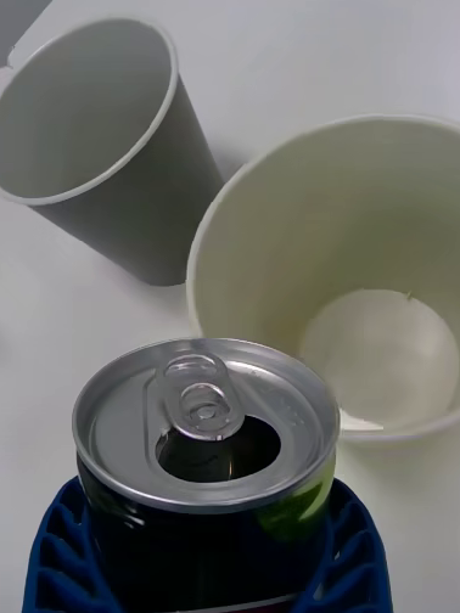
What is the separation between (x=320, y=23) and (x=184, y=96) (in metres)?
0.37

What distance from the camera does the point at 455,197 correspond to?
12.95 inches

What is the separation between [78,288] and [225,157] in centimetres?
25.9

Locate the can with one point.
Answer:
(209,476)

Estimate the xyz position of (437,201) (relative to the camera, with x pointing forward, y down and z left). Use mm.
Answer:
(345, -74, -145)

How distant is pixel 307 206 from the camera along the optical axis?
1.249 ft

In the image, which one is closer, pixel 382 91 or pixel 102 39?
pixel 102 39

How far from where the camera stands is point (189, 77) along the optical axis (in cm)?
70.0

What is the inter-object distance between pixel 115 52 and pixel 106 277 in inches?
10.45

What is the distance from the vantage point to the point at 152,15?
2.558 ft

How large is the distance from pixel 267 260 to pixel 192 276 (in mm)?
104

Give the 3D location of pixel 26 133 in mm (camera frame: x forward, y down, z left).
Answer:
(478, -176, 207)

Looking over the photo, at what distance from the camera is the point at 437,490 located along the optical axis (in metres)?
0.42

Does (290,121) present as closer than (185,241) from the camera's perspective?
No

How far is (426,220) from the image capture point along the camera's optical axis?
37.0 cm

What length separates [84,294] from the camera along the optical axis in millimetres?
622

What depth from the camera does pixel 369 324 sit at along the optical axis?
0.49 metres

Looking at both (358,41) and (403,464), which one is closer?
(403,464)
